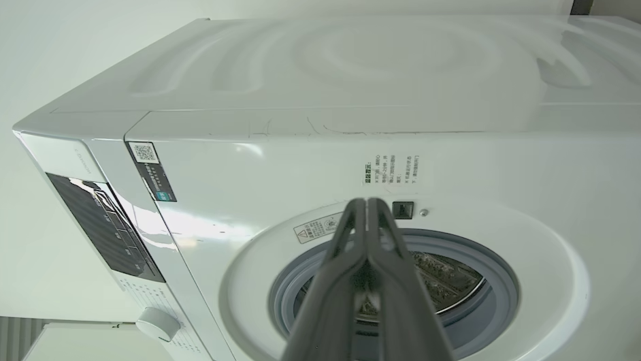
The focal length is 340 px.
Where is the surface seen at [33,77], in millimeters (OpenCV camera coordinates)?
(-766, -274, 974)

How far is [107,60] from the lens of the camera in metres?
0.92

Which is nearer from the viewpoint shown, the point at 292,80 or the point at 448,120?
the point at 448,120

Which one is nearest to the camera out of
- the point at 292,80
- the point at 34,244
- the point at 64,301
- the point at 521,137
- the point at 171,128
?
the point at 521,137

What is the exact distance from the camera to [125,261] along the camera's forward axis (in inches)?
16.80

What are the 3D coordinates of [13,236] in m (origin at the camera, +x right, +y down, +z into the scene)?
(-1.143, 0.211, 1.347)

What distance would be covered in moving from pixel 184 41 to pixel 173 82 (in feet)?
0.60

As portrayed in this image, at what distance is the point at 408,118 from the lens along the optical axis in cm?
29.4

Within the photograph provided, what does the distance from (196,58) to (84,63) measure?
0.66 metres

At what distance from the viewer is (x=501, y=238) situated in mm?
358

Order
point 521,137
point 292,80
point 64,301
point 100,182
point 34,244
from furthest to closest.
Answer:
point 64,301 > point 34,244 > point 292,80 > point 100,182 > point 521,137

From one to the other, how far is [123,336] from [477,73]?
5.872ft

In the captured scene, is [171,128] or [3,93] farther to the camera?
[3,93]

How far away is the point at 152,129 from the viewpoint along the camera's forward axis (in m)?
0.31

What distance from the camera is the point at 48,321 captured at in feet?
5.51

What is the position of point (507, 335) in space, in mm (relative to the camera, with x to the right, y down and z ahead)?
(286, 239, 478)

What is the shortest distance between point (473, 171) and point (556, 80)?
18.3 cm

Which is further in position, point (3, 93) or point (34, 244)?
point (34, 244)

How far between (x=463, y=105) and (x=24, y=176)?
1376 millimetres

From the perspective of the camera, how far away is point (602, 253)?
1.084ft

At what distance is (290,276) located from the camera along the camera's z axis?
42.3 cm

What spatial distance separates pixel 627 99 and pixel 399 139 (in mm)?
246

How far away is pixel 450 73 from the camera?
38.6 centimetres
